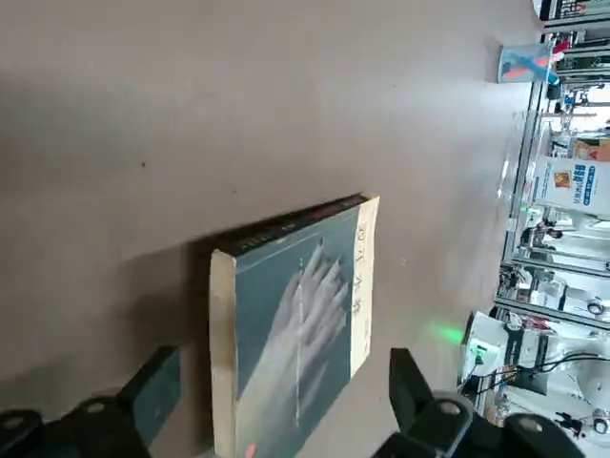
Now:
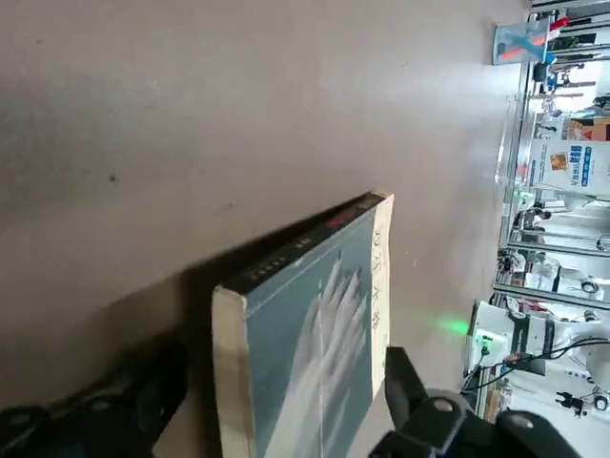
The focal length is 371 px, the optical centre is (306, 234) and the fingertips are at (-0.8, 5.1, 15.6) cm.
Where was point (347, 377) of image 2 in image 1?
[325, 350]
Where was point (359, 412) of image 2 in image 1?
[336, 386]
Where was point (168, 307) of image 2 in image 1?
[176, 269]
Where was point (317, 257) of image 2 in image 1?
[300, 239]
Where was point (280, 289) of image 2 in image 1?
[265, 259]
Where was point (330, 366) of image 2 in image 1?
[308, 335]
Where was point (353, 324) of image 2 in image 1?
[332, 305]
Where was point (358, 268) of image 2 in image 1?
[340, 257]
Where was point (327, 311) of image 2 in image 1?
[307, 286]
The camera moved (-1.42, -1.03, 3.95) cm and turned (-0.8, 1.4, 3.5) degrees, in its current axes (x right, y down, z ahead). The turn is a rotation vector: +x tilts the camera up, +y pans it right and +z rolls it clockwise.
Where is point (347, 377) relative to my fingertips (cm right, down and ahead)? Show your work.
Match in image 1: (325, 350)
Lens distortion: small
Without the rotation = (325, 350) rotated by (0.8, -1.4, -3.5) degrees = (323, 343)
Parallax in y = 343 - 377 = -34 px
Pixels from centre = 343 - 234 = 109 px
Depth = (focal length * move down - pixels from centre * move ahead) / parallax = (371 * (-1.03) - 109 * 3.95) / (-34) = (-382.13 - 430.55) / (-34) = -812.68 / (-34) = 23.9 cm
Right of the camera = (x - centre x) * depth / focal length = (347 - 306) * 23.9 / 371 = 2.6 cm
Down from the camera = (y - centre y) * depth / focal length = (377 - 234) * 23.9 / 371 = 9.2 cm
From the fingertips = (right, down, depth) - fingertips = (2.6, 9.2, 23.9) - (-0.8, 5.1, 15.6) = (3.4, 4.1, 8.3) cm
Between the fingers? no
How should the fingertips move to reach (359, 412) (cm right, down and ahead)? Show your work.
Match in image 1: (336, 386)
Lens distortion: small
Without the rotation = (336, 386) rotated by (0.8, -1.4, -3.5) degrees = (336, 378)
Parallax in y = 378 - 412 = -34 px
Pixels from centre = 378 - 234 = 144 px
Depth = (focal length * move down - pixels from centre * move ahead) / parallax = (371 * (-1.03) - 144 * 3.95) / (-34) = (-382.13 - 568.8) / (-34) = -950.93 / (-34) = 28.0 cm
Right of the camera ~ 4.0 cm
Down from the camera ~ 13.6 cm
From the fingertips = (right, down, depth) - fingertips = (4.0, 13.6, 28.0) - (-0.8, 5.1, 15.6) = (4.8, 8.5, 12.4) cm
Between the fingers? no
